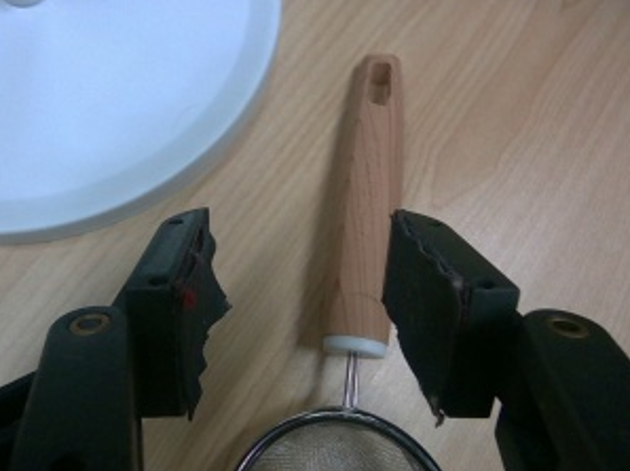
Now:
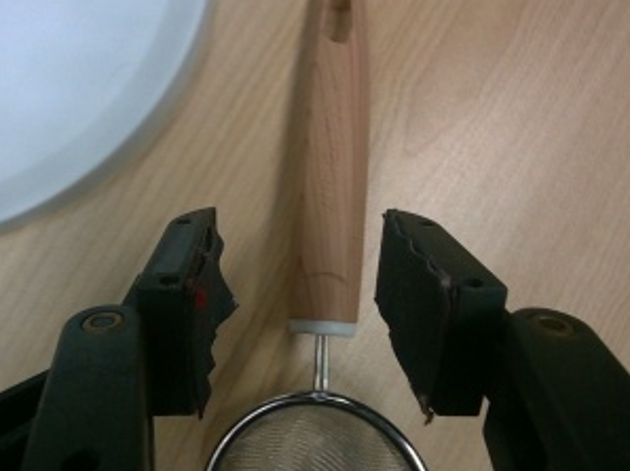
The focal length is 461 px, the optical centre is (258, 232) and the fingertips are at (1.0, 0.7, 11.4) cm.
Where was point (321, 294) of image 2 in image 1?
[356, 313]
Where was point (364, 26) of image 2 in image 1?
[401, 95]
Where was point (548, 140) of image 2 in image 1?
[560, 207]
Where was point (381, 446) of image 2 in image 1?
[404, 464]
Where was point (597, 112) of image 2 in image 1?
[603, 188]
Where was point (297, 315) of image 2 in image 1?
[329, 333]
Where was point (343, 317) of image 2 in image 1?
[376, 336]
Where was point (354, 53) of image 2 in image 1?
[392, 114]
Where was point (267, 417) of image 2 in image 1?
[293, 433]
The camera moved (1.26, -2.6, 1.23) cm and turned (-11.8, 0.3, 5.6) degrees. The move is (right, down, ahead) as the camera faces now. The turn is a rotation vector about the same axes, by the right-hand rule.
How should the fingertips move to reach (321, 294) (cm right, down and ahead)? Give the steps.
In image 1: (356, 313)
Lens distortion: small
Without the rotation = (356, 313) rotated by (11.8, -0.3, -5.6) degrees = (355, 208)
Shift in y = 208 - 294 = -86 px
Pixels from centre = 208 - 232 = -24 px
Depth = (focal length * move down - pixels from centre * move ahead) / shift = (461 * (-2.6) - (-24) * 1.23) / (-86) = (-1198.6 - (-29.52)) / (-86) = -1169.08 / (-86) = 13.6 cm
Right of the camera = (x - centre x) * depth / focal length = (321 - 258) * 13.6 / 461 = 1.9 cm
Down from the camera = (y - centre y) * depth / focal length = (294 - 232) * 13.6 / 461 = 1.8 cm
From the fingertips = (right, down, depth) - fingertips = (1.9, 1.8, 13.6) - (1.0, 0.7, 11.4) = (0.9, 1.1, 2.2) cm
Is that point where the fingertips would close? no
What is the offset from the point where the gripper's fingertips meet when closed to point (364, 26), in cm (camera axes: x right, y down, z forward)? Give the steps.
In image 1: (401, 95)
Lens distortion: small
Without the rotation = (401, 95) rotated by (11.8, -0.3, -5.6) degrees = (391, -31)
Shift in y = -31 - 26 = -57 px
Pixels from centre = -31 - 232 = -263 px
Depth = (focal length * move down - pixels from centre * move ahead) / shift = (461 * (-2.6) - (-263) * 1.23) / (-57) = (-1198.6 - (-323.49)) / (-57) = -875.11 / (-57) = 15.4 cm
Right of the camera = (x - centre x) * depth / focal length = (364 - 258) * 15.4 / 461 = 3.5 cm
Down from the camera = (y - centre y) * depth / focal length = (26 - 232) * 15.4 / 461 = -6.9 cm
From the fingertips = (right, down, depth) - fingertips = (3.5, -6.9, 15.4) - (1.0, 0.7, 11.4) = (2.5, -7.6, 4.0) cm
Is that point where the fingertips would close? no
